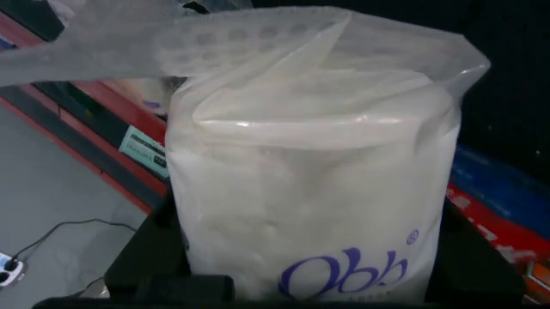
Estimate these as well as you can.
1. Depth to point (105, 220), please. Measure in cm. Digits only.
124.4
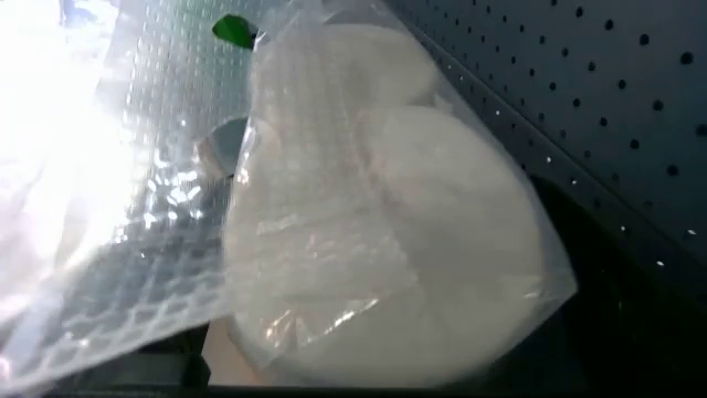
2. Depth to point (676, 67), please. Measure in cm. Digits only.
18.6
